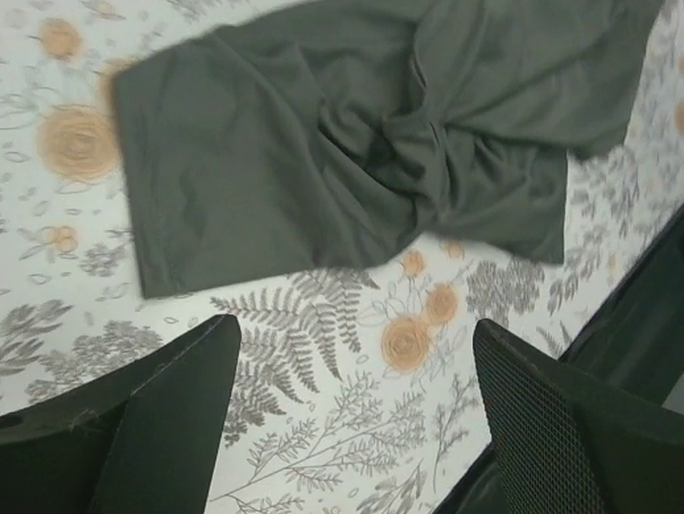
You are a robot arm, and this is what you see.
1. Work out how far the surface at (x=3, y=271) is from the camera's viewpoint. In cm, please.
26.2 centimeters.
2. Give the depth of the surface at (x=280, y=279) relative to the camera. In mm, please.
327 millimeters.
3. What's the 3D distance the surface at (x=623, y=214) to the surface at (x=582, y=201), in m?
0.058 meters.
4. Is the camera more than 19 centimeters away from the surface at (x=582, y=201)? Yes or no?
Yes.
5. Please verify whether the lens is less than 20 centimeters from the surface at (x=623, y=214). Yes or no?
No.
